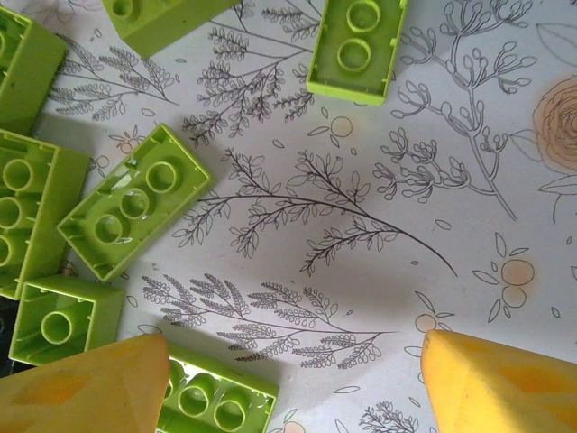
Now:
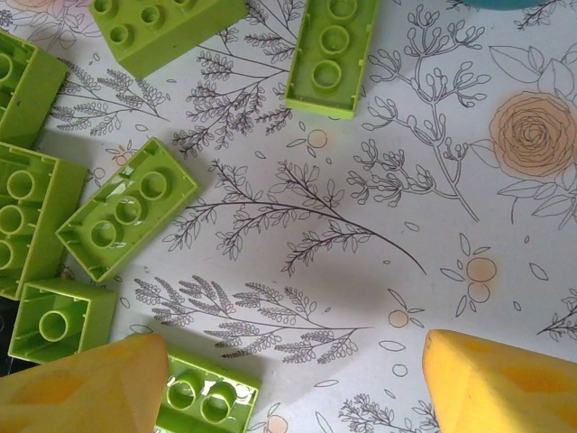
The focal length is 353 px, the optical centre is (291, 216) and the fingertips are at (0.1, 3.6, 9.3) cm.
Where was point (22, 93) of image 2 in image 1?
[16, 73]
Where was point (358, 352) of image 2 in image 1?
[381, 357]
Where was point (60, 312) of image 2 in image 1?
[64, 313]
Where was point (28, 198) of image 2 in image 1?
[26, 190]
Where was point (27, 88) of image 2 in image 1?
[22, 67]
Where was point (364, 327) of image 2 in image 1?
[389, 332]
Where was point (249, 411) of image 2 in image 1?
[266, 419]
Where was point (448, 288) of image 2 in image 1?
[481, 291]
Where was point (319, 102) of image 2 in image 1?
[345, 86]
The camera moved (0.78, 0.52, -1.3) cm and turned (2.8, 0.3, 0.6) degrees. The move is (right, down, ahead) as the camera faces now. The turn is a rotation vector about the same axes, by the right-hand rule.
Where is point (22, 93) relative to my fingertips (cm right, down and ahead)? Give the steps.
Same point in image 1: (16, 73)
Lens distortion: small
Without the rotation = (16, 73) rotated by (-2.8, -0.3, -0.6) degrees = (17, 95)
Parallax in x = 17 − 22 = -5 px, too small to triangulate
Depth ≈ 15.7 cm
Right of the camera = (x − centre x) × depth ÷ focal length = (22 − 291) × 15.7 ÷ 353 = -12.0 cm
Down from the camera = (y − centre y) × depth ÷ focal length = (93 − 216) × 15.7 ÷ 353 = -5.5 cm
Offset = (right, down, depth) − fingertips = (-12.0, -5.5, 15.7) − (0.1, 3.6, 9.3) = (-12.1, -9.1, 6.4) cm
If I closed now, would that point be between the fingertips? no
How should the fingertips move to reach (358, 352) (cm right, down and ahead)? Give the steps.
Same point in image 1: (381, 357)
Lens distortion: small
Without the rotation = (381, 357) rotated by (-2.8, -0.3, -0.6) degrees = (382, 376)
Parallax in x = 382 − 358 = 24 px
Pixels from centre = 382 − 291 = 91 px
Depth = (focal length × move right − pixels from centre × move ahead) ÷ parallax = (353 × 0.78 − 91 × (-1.3)) ÷ 24 = (275.34 − (-118.3)) ÷ 24 = 393.64 ÷ 24 = 16.4 cm
Right of the camera = (x − centre x) × depth ÷ focal length = (358 − 291) × 16.4 ÷ 353 = 3.1 cm
Down from the camera = (y − centre y) × depth ÷ focal length = (352 − 216) × 16.4 ÷ 353 = 6.3 cm
Offset = (right, down, depth) − fingertips = (3.1, 6.3, 16.4) − (0.1, 3.6, 9.3) = (3.0, 2.7, 7.1) cm
If I closed now, would that point be between the fingertips? no
